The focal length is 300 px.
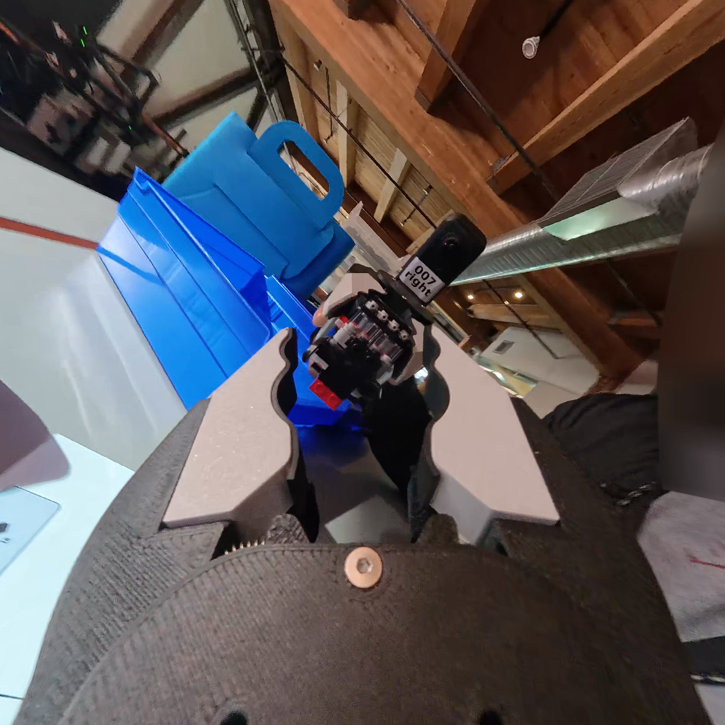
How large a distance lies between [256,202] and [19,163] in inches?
11.88

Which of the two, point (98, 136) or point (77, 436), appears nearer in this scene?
point (77, 436)

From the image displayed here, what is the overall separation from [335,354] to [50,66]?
3.677m

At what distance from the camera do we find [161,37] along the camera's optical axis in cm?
360.0

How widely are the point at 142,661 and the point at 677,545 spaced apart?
0.402 meters

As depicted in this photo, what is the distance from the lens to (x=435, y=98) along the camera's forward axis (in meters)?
3.213

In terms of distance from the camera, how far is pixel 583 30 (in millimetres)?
2085

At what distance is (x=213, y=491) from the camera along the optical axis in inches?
2.61

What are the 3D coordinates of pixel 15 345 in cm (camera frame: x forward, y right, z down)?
(18.2, -20.8, -1.0)

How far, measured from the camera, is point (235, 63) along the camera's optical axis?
188.32 inches

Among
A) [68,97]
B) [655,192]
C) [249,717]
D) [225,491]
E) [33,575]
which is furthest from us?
[68,97]

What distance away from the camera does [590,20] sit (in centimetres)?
202.0

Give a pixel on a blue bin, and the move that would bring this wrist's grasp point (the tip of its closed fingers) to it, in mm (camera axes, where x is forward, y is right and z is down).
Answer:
(188,306), offset (113, -152, -33)

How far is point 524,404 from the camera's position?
0.089 metres

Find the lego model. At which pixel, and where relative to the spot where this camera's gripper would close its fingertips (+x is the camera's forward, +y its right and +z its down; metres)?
(359, 349), offset (0.000, -0.002, 0.009)

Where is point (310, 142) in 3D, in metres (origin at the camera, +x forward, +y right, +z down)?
(0.544, -0.094, -0.393)

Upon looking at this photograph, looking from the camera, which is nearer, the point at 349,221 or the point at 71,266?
the point at 71,266

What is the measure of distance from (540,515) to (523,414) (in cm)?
3.0

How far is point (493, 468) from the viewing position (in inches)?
2.79
